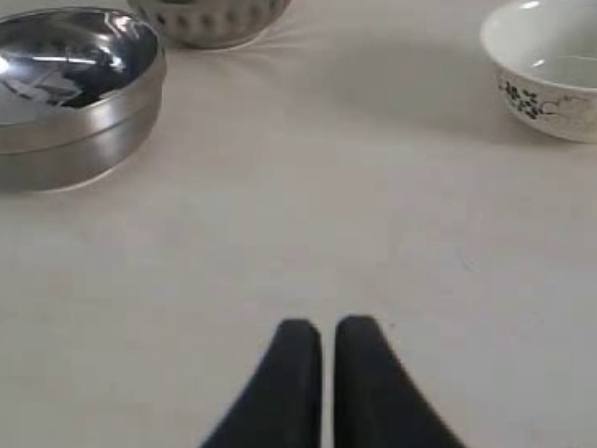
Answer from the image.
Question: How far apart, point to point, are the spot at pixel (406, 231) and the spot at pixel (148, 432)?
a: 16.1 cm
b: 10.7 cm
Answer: a

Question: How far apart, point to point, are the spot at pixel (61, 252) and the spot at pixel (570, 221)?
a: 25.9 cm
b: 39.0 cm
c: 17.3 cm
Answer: a

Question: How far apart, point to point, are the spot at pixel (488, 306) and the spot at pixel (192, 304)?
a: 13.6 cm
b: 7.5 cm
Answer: a

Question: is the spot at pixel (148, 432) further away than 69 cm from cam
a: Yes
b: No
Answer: b

